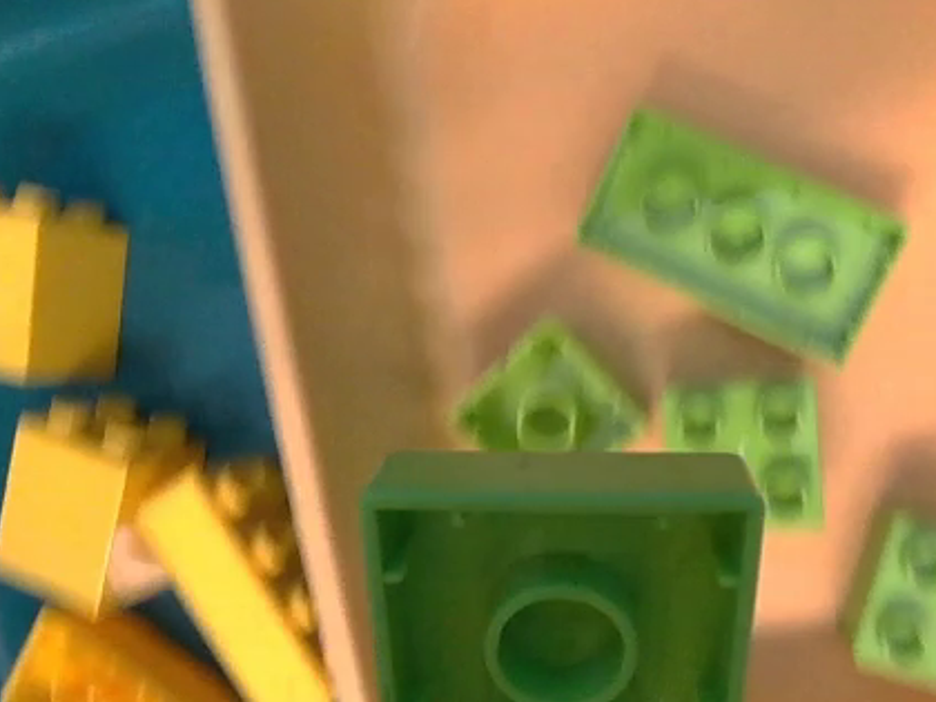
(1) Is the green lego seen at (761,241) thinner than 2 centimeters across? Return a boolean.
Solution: false
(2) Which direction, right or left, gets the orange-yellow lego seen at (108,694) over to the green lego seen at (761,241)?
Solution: right
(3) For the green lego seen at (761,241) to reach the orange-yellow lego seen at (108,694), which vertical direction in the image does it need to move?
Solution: down
